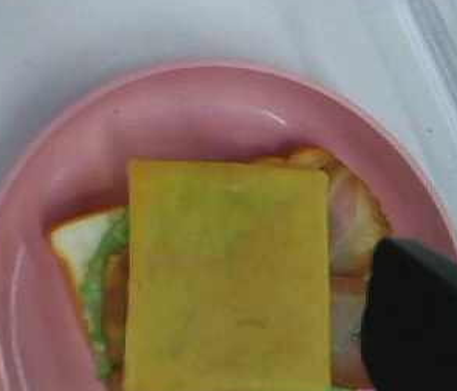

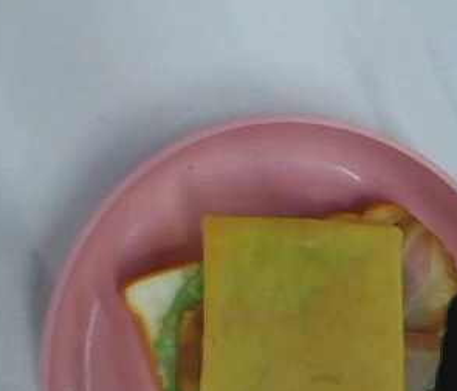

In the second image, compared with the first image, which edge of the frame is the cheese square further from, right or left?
left
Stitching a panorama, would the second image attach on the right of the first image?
no
